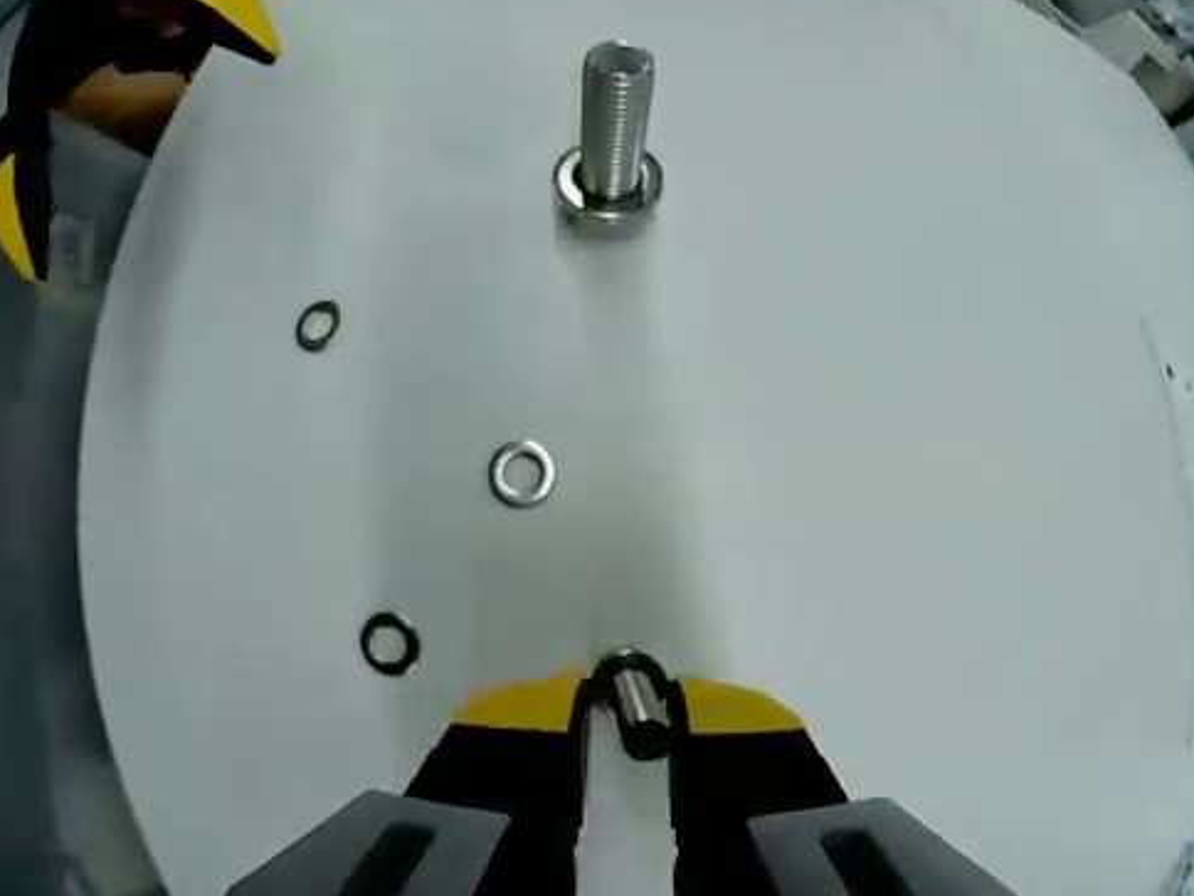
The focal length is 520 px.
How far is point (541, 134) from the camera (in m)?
0.178
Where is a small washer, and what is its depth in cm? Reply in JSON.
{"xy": [506, 492], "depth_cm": 14.7}
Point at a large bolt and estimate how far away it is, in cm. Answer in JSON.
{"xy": [605, 181], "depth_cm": 14.5}
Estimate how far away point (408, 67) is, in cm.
18.8
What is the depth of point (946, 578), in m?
0.146
